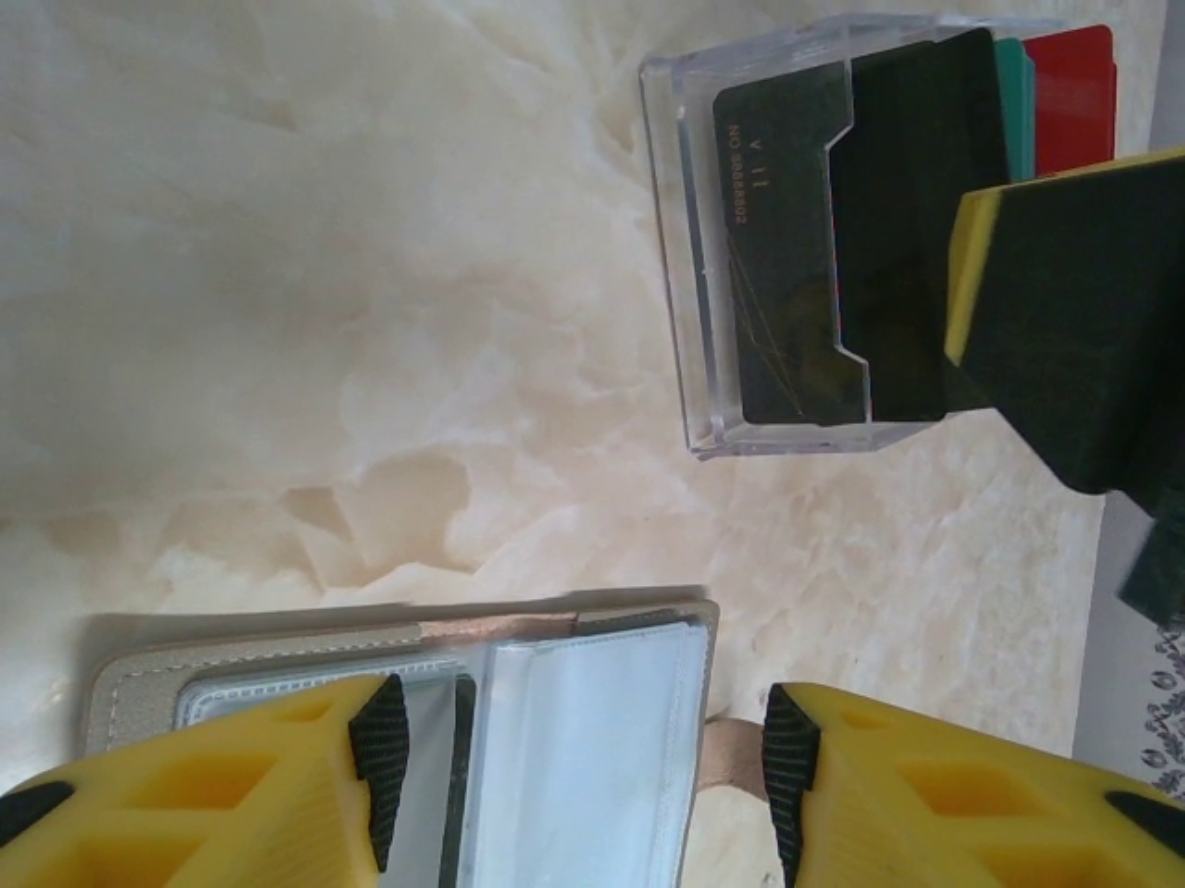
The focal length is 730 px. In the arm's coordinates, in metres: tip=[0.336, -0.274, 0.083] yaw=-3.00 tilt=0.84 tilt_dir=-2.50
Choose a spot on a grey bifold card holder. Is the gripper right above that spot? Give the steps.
Grey bifold card holder: at (558, 722)
Where the gripper would land: (341, 601)
Offset right in the picture ≈ 0.047 m
Offset up in the picture ≈ -0.037 m
Picture right, in the arm's axes = (cos(yaw), sin(yaw)) = (cos(-3.00), sin(-3.00)) = (-0.990, -0.141)
Picture up, in the arm's axes = (-sin(yaw), cos(yaw)) = (0.141, -0.990)
Move = offset right · picture right + offset up · picture up = 0.047 · (-0.990, -0.141) + (-0.037) · (0.141, -0.990) = (-0.052, 0.030) m
Goal = tip + move = (0.336, -0.274) + (-0.052, 0.030) = (0.284, -0.244) m
Distance to move = √((-0.052)² + 0.030²) = 0.060 m
Lined up (within 0.02 m)? 0.060 ≥ 0.02, so no
